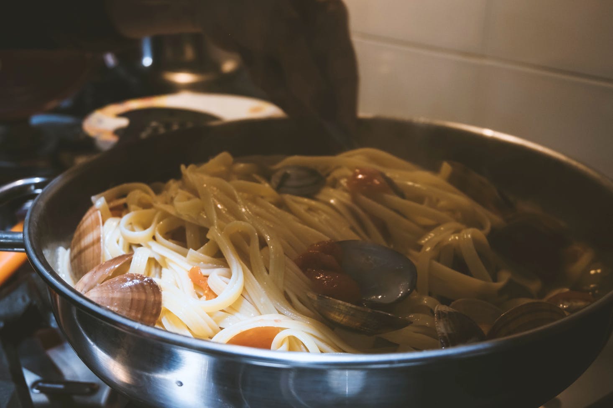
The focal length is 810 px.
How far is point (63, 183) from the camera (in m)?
0.45
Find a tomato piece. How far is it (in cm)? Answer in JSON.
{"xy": [256, 337], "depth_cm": 37.7}
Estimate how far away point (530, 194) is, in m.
0.49
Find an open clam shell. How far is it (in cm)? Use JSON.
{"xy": [356, 315], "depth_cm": 35.7}
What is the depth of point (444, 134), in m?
0.52
